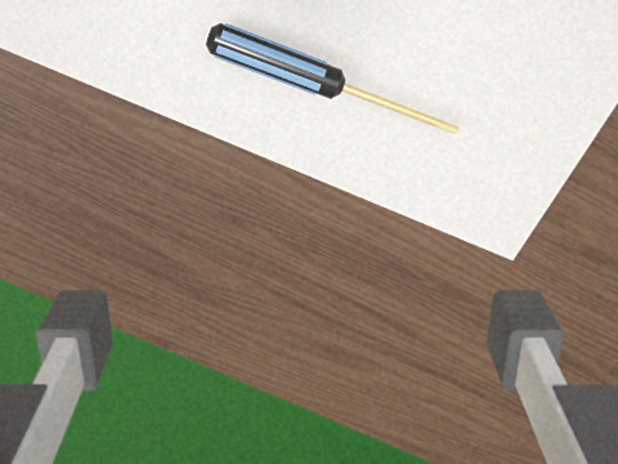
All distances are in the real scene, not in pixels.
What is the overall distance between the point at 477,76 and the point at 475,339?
0.142 metres

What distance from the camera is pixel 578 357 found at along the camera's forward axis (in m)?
0.399

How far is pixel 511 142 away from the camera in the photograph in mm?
341

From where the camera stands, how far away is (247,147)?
336 mm

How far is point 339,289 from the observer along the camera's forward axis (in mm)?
373

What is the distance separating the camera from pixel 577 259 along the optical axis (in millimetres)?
371

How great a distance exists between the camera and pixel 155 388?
1.551 m

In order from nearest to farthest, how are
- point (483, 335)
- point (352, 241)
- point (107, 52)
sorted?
point (107, 52) → point (352, 241) → point (483, 335)

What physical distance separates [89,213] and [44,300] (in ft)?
3.874

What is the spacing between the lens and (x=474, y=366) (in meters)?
0.398

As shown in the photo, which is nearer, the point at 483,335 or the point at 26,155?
the point at 26,155

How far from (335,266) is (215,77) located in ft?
0.361

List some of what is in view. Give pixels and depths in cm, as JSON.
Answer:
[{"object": "screwdriver", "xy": [296, 70], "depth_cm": 30.7}]

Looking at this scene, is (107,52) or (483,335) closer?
(107,52)

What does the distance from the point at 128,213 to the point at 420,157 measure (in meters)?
0.140

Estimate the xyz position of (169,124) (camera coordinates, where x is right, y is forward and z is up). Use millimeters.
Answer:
(-63, 330, 48)

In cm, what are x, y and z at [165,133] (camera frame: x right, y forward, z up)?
(-6.5, 33.2, 4.5)

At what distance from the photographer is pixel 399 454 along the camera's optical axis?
5.454ft
